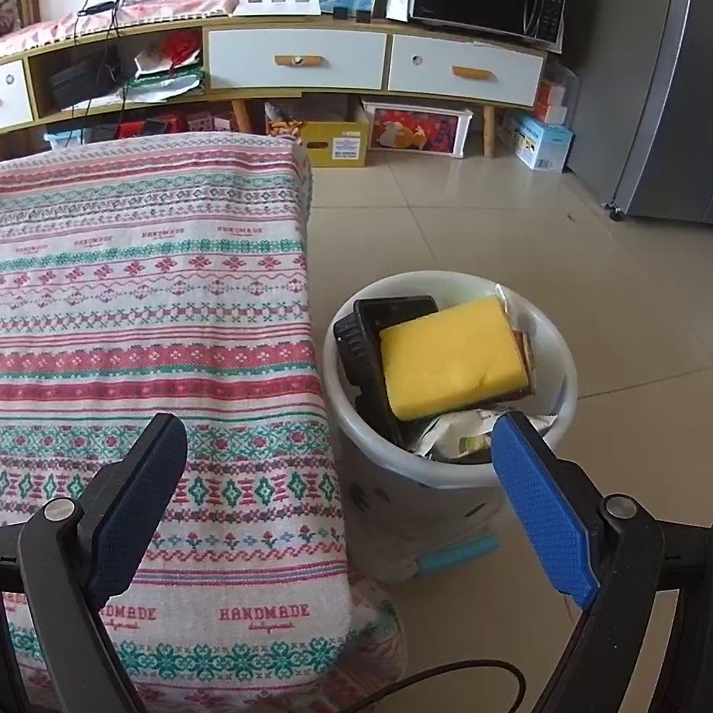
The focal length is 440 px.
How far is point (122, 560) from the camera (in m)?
0.07
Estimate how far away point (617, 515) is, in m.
0.07
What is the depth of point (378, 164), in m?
1.23
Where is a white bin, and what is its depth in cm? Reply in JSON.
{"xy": [415, 515], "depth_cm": 32.0}
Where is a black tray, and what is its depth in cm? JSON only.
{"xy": [355, 333], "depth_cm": 29.5}
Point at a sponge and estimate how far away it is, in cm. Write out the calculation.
Position in the image: (459, 356)
Edges: (384, 377), (518, 340)
Size in the image = √((518 − 384)² + (377 − 340)²) = 139 px
Actual size ≈ 8.7 cm
Distance from the camera = focal length × actual size ÷ size in the image = 440 × 8.7 ÷ 139 = 27.5 cm
